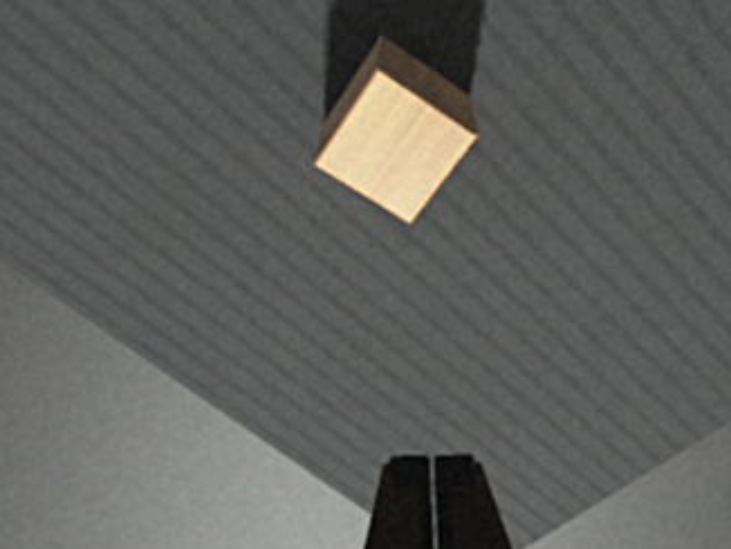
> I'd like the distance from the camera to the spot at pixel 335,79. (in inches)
Roughly 9.5 inches from the viewpoint.
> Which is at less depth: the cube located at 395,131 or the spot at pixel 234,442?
The cube located at 395,131 is nearer.
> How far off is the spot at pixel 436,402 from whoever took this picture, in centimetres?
It's about 30.4 centimetres away.
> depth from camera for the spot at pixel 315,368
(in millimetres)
299 millimetres or so.
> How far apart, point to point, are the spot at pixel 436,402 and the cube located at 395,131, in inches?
They're about 5.0 inches apart.
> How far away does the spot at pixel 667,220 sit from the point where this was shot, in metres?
Maybe 0.260 metres.
